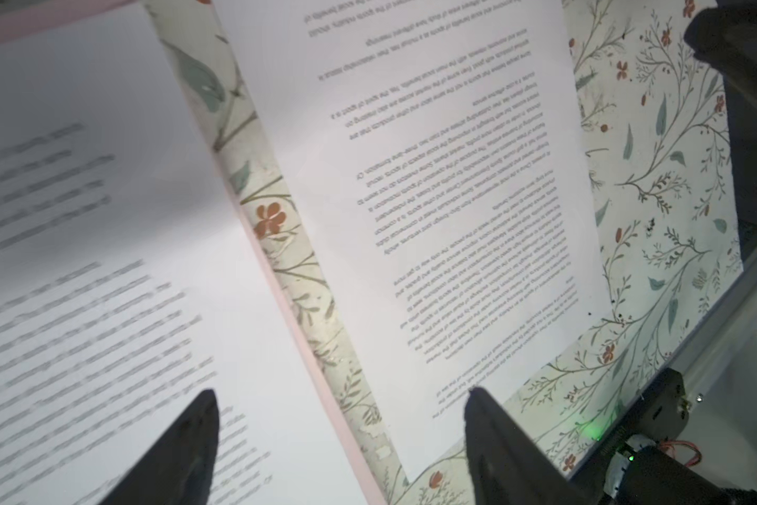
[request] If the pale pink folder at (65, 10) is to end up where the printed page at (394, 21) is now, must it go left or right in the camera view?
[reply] right
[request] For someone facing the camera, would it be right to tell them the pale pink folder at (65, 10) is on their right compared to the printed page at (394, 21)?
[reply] yes
